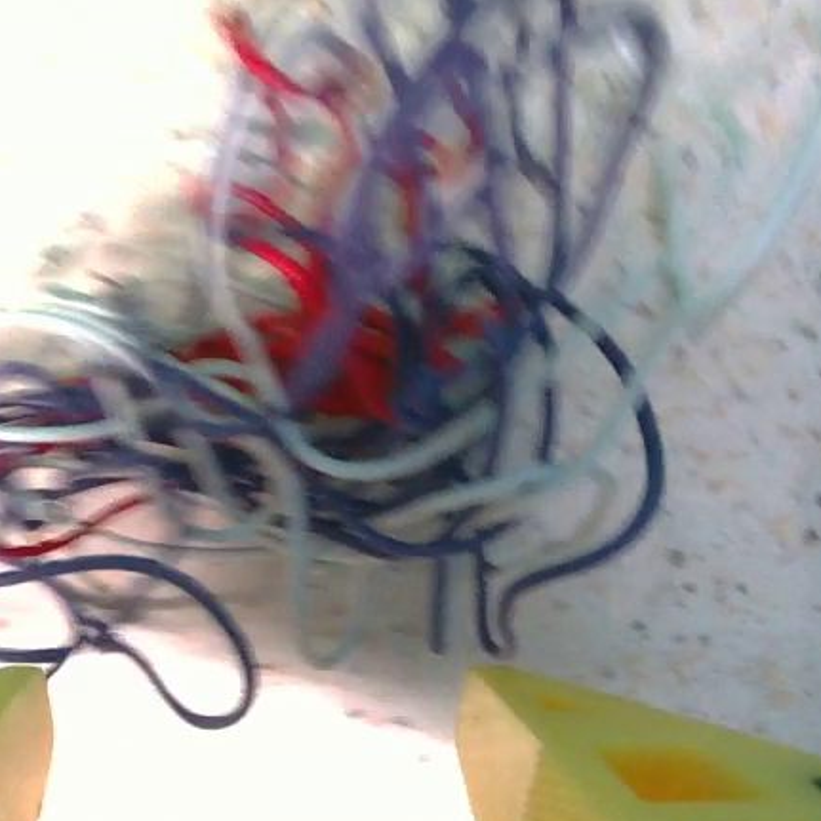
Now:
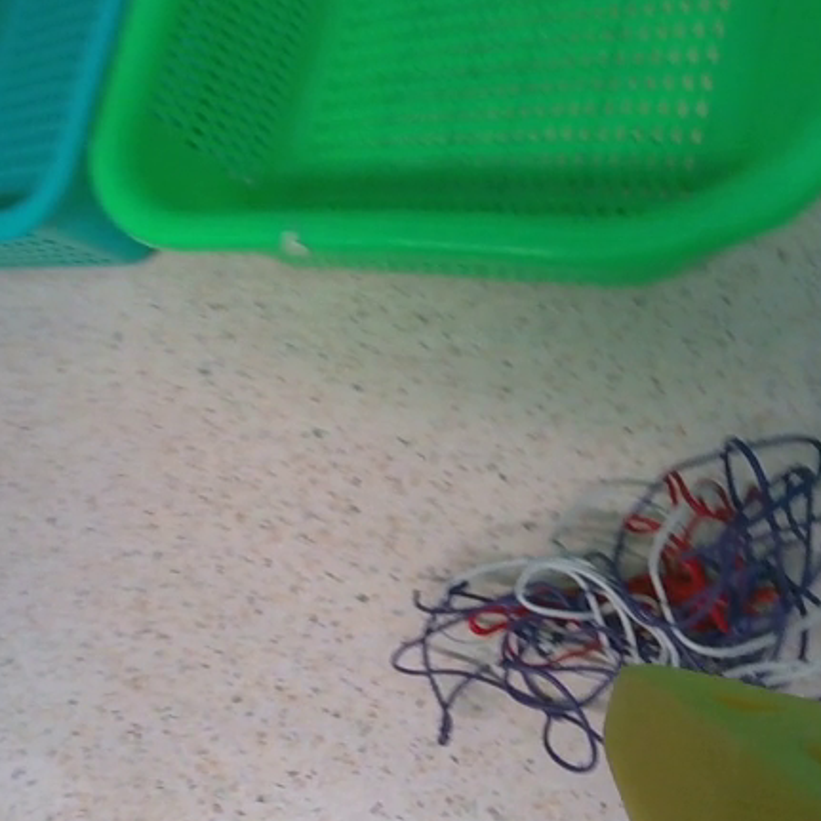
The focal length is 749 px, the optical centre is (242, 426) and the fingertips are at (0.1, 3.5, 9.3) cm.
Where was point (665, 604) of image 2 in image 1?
[262, 369]
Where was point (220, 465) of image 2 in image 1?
out of view
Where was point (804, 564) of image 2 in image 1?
[552, 233]
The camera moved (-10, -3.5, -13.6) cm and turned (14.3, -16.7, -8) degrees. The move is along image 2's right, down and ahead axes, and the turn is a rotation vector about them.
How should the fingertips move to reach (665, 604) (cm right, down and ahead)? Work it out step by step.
Same point in image 1: (262, 369)
Lens distortion: small
Corrected for the turn = (262, 369) rotated by (-14.3, 16.7, 8) degrees = (486, 580)
Parallax in x = 486 - 665 = -179 px
Pixels from centre = 486 - 242 = 244 px
Depth = (focal length * move right - pixels from centre * move ahead) / parallax = (749 * (-10) - 244 * (-13.6)) / (-179) = (-7490 - (-3318.4)) / (-179) = -4171.6 / (-179) = 23.3 cm
Right of the camera ≈ 13.3 cm
Down from the camera ≈ 5.6 cm
Offset = (right, down, depth) - fingertips = (13.3, 5.6, 23.3) - (0.1, 3.5, 9.3) = (13.2, 2.1, 14.0) cm
Between the fingers? no
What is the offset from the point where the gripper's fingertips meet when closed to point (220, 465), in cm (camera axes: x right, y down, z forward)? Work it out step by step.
Same point in image 1: out of view, so can't triangulate
Depth ≈ 35.1 cm
Right of the camera = (x - centre x) * depth / focal length = (220 - 242) * 35.1 / 749 = -1.0 cm
Down from the camera = (y - centre y) * depth / focal length = (465 - 426) * 35.1 / 749 = 1.8 cm
Offset = (right, down, depth) - fingertips = (-1.0, 1.8, 35.1) - (0.1, 3.5, 9.3) = (-1.1, -1.7, 25.8) cm
Between the fingers? no
